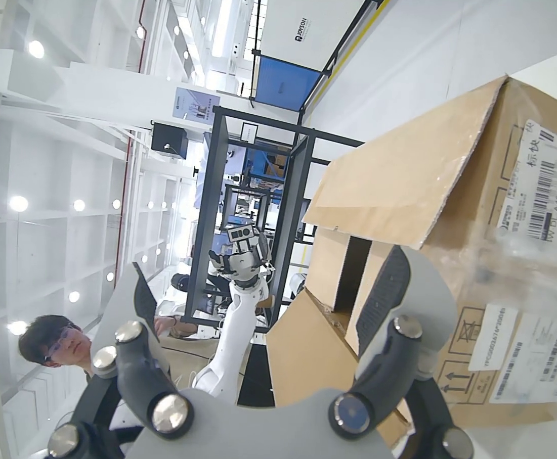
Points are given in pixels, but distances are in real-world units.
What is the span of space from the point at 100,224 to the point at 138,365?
5.392m

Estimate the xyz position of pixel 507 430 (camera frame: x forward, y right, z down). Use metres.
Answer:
(0.230, 0.243, 0.212)

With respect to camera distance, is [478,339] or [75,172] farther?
[75,172]

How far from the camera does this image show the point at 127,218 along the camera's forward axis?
470.8 cm

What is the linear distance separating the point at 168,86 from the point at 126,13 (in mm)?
1746

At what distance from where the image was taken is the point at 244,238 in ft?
1.956

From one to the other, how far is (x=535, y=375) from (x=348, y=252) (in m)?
0.211

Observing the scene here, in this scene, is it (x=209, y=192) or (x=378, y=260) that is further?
(x=209, y=192)

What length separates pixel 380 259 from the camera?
0.230 m

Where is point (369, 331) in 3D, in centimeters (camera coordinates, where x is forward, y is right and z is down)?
(8.4, 3.1, 3.6)

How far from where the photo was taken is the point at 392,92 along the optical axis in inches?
71.58

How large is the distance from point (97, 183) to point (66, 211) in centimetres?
78.6

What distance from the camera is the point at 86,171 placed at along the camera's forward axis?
3.963 meters

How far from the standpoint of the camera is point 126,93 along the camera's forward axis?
332.7 centimetres

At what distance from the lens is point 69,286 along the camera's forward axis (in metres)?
3.813

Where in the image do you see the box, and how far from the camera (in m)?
(486, 254), 0.148 m

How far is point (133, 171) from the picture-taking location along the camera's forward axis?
460.5cm

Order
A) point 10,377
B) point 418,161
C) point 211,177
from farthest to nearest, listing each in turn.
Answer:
point 10,377 > point 211,177 > point 418,161
